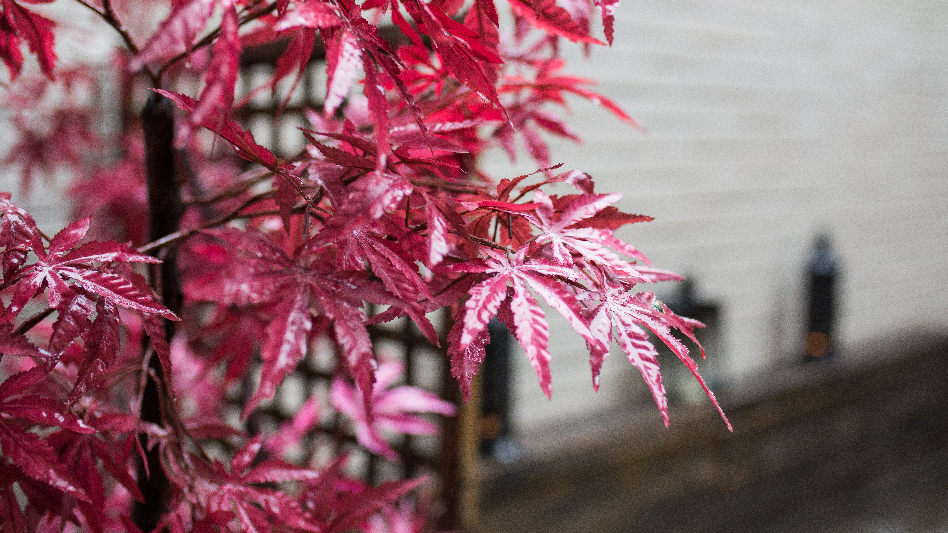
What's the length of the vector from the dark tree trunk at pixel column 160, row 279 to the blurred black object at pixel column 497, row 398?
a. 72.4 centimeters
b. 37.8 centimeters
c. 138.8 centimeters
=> a. 72.4 centimeters
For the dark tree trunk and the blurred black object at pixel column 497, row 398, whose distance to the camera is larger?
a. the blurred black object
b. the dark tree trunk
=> a. the blurred black object
